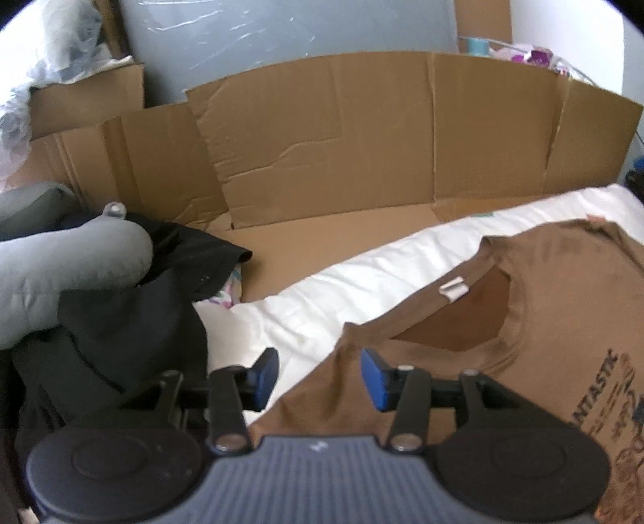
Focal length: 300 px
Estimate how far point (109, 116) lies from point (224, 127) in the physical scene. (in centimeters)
15.5cm
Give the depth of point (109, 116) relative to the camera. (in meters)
0.256m
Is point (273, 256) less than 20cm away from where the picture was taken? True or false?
False
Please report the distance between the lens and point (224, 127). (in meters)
0.319m
